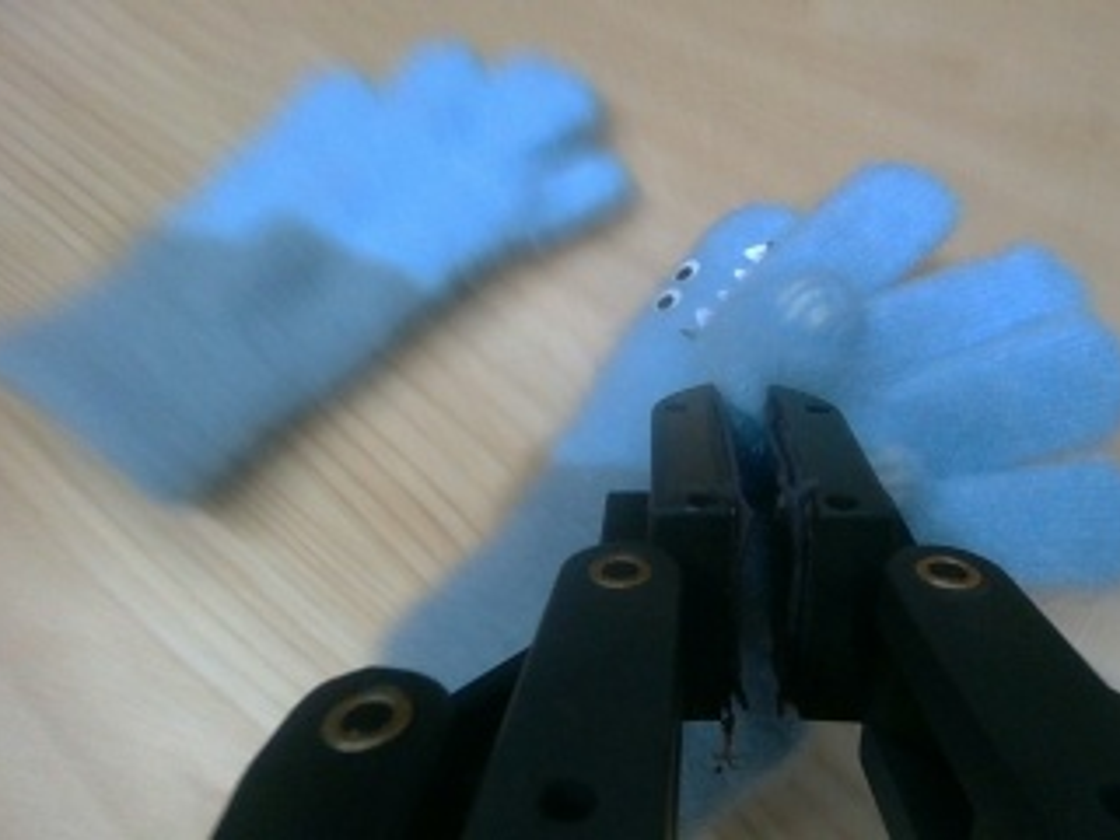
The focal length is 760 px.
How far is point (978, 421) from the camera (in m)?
0.125
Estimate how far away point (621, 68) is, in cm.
19.6
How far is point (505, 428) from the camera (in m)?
0.152
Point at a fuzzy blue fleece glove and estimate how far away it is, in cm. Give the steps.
Location: (414, 176)
Opposite edges: (59, 423), (569, 72)
Span in pixels = √((569 − 59)² + (423 − 72)²) = 619 px
Physical span ≈ 12.8 cm
Depth = focal length × physical span ÷ span in pixels = 760 × 12.8 ÷ 619 = 15.7 cm
